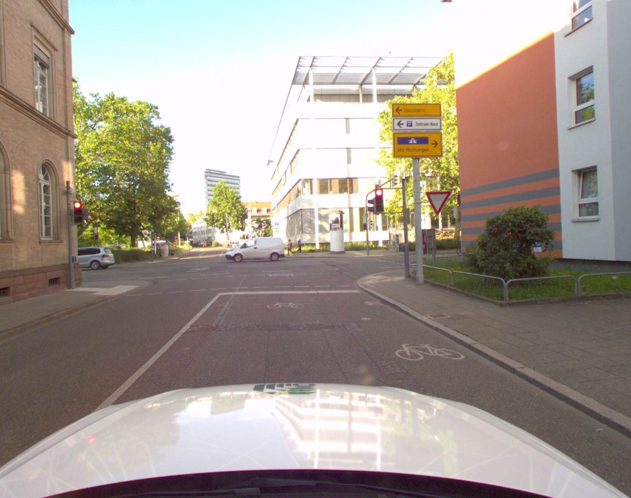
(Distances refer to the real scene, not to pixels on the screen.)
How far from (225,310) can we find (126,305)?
361 centimetres

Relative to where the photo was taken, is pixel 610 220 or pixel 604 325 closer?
pixel 604 325

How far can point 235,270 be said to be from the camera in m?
19.5

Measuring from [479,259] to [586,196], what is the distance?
16.6ft

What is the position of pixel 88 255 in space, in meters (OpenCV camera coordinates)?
(-16.63, 0.46, 26.09)

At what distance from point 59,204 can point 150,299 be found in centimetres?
582

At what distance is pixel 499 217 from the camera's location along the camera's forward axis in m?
9.17

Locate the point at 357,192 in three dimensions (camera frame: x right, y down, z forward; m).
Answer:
(5.07, -7.20, 48.56)

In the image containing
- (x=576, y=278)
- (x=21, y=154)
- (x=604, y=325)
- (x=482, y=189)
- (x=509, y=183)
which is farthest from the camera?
(x=482, y=189)

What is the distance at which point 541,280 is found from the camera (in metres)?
9.16

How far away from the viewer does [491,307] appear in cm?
796

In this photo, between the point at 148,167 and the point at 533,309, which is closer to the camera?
the point at 533,309

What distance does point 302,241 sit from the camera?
47.0m

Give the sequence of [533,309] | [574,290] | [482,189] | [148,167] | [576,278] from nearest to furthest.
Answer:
1. [533,309]
2. [574,290]
3. [576,278]
4. [482,189]
5. [148,167]

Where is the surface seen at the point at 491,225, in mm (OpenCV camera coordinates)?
(4127, -568, 9403)

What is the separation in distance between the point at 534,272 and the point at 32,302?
12.9 metres

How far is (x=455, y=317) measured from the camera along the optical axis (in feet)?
24.2

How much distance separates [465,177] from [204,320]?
46.4 feet

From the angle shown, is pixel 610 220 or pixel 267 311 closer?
pixel 267 311

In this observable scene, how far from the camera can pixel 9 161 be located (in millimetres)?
10018

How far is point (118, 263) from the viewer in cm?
2748

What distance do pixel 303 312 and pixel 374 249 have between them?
33062 mm

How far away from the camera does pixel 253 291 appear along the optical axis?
11282mm
